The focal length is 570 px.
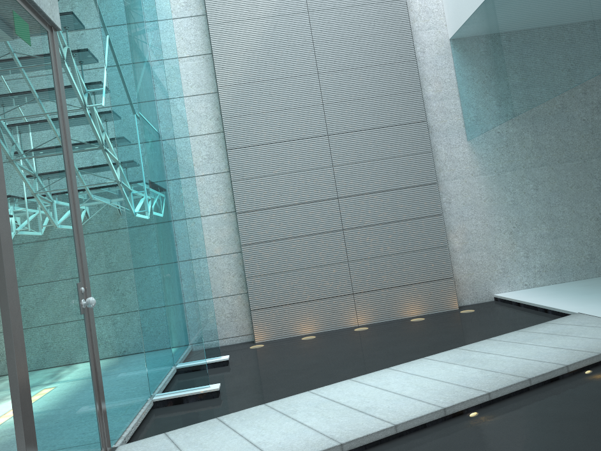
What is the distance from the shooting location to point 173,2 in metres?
5.62

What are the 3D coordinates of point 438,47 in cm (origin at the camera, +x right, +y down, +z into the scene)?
(143, -184, 579)

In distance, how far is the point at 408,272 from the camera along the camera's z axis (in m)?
5.49

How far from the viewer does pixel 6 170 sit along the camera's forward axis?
6.52ft

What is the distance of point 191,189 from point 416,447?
292 cm

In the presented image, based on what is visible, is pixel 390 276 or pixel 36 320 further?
pixel 390 276

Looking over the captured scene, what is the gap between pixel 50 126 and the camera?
249 cm

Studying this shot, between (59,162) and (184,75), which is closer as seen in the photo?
(59,162)

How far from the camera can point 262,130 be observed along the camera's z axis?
5.45 meters

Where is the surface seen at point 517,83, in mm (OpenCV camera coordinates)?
(1750, -1147, 4541)

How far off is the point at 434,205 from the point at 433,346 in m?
1.82

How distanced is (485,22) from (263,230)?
275 cm

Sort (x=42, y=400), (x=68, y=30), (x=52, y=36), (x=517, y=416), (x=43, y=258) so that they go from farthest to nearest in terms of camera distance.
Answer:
(x=68, y=30) > (x=52, y=36) > (x=517, y=416) > (x=43, y=258) > (x=42, y=400)

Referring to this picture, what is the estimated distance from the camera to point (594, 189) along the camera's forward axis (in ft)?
19.2

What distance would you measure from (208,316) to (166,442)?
75.9 inches

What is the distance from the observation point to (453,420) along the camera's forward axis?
2.58 meters

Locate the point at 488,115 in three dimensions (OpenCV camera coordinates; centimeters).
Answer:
(173, -101, 517)

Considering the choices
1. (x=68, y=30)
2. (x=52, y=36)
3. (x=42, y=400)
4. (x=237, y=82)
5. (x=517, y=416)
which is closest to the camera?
(x=42, y=400)

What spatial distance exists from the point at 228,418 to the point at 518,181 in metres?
4.12

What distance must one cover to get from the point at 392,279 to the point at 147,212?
2686mm

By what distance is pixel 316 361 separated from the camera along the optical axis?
422cm

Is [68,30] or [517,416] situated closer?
[517,416]

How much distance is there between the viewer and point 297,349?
4.79 m
